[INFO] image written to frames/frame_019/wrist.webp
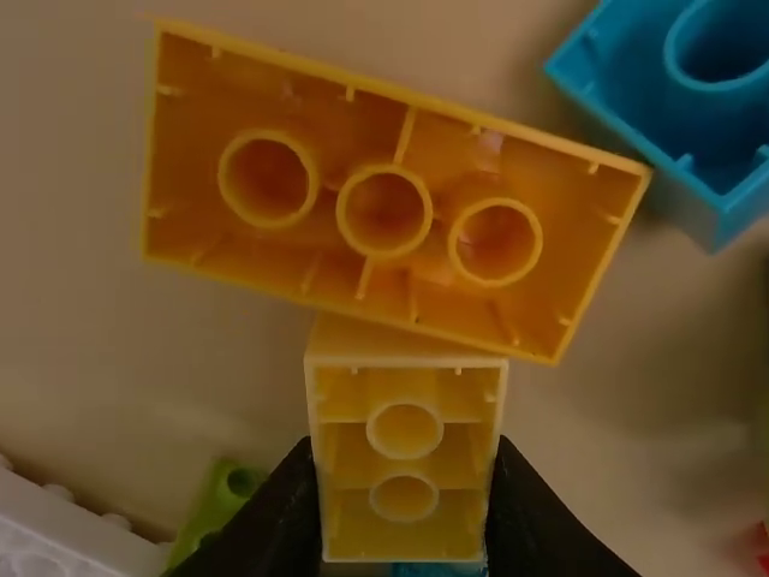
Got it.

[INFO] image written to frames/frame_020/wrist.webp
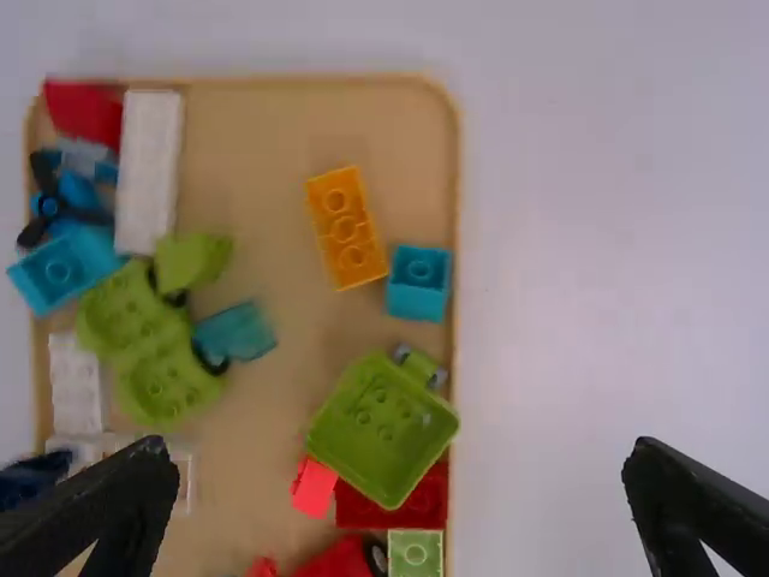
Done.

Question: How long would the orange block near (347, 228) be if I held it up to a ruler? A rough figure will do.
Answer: 66 millimetres.

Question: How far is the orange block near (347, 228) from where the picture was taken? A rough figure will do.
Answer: 267 millimetres.

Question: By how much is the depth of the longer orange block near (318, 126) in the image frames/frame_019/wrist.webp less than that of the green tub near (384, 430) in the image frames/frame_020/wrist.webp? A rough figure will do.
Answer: 191 millimetres.

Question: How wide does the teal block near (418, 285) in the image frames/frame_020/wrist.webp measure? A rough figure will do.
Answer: 34 millimetres.

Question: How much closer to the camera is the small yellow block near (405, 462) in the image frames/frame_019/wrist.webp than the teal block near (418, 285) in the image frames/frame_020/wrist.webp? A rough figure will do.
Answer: 181 millimetres.

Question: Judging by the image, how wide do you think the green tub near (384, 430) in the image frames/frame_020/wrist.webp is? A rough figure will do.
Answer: 66 millimetres.

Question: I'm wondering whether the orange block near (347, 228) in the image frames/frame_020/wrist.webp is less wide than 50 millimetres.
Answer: Yes.

